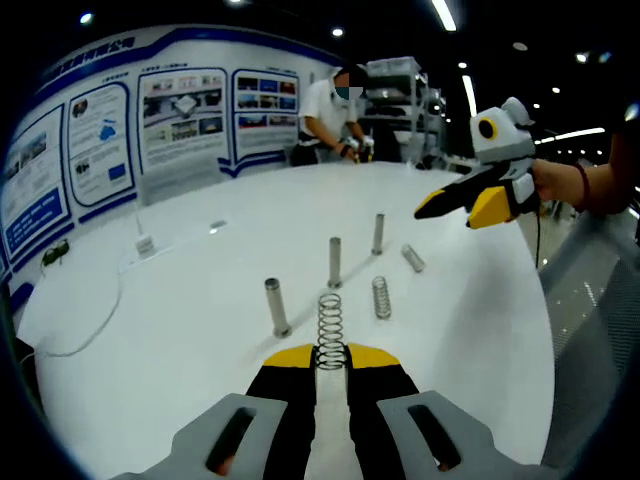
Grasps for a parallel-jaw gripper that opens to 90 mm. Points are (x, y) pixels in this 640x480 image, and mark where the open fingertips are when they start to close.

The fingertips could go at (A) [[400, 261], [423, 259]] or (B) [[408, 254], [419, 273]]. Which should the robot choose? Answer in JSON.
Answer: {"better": "A", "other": "finger_hits_object"}

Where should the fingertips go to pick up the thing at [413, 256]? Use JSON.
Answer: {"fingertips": [[395, 259], [427, 260]]}

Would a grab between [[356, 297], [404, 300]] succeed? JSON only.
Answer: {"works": true}

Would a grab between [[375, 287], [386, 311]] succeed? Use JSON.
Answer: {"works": false, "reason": "too_narrow"}

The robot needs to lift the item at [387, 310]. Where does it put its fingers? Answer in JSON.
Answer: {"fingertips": [[362, 298], [397, 299]]}

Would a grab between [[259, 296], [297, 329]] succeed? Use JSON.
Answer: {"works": true}

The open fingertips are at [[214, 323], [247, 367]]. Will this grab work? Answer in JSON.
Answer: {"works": false, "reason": "misses"}

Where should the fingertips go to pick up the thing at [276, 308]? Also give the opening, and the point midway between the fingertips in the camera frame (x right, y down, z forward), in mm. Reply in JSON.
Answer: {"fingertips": [[258, 315], [297, 307]], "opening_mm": 34, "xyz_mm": [-39, 55, 167]}

